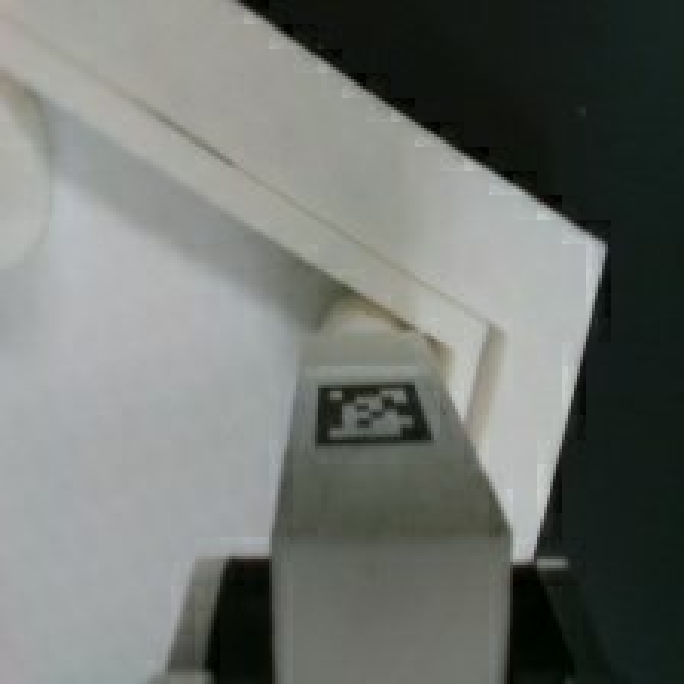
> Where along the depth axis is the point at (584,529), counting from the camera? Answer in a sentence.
Its depth is about 160 mm.
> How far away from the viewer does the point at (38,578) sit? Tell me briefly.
Estimated at 156 mm.
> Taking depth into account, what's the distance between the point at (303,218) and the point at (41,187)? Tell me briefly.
Estimated: 77 mm.
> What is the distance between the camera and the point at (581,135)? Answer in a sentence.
It's 145 mm away.
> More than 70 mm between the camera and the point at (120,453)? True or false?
True.
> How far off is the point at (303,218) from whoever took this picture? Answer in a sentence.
The point at (303,218) sits about 119 mm away.
